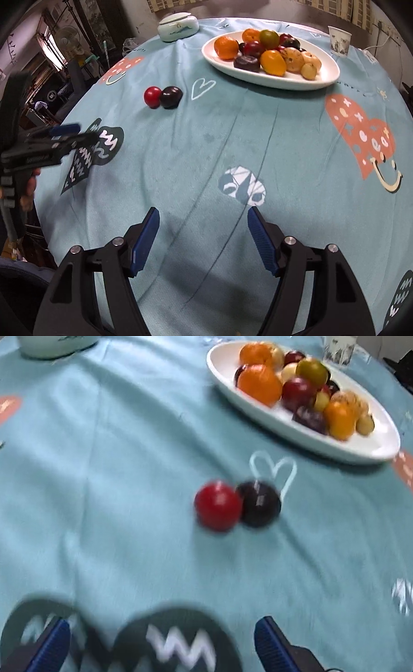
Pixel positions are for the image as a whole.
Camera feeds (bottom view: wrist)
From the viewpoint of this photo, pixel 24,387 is 26 cm away.
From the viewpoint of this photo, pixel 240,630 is 15 cm away.
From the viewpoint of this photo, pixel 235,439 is 25 cm away.
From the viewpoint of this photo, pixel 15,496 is 17 cm away.
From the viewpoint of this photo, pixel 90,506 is 18 cm away.
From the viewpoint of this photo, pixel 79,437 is 22 cm away.
